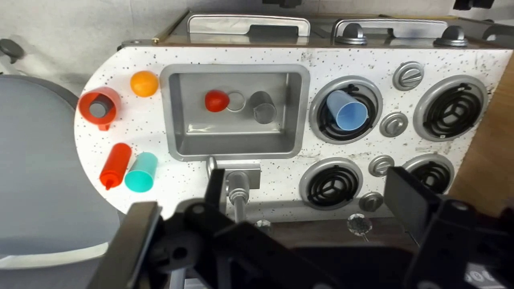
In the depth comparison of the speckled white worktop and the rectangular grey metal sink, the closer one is the rectangular grey metal sink.
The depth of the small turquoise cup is 0.489m.
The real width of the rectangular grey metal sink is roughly 0.249m.
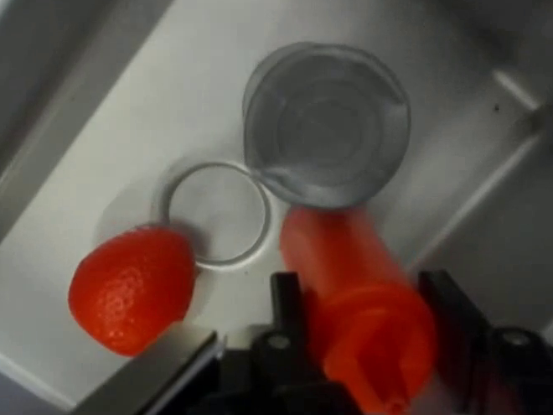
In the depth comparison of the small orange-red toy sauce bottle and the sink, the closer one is the small orange-red toy sauce bottle.
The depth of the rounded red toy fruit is 0.204m.
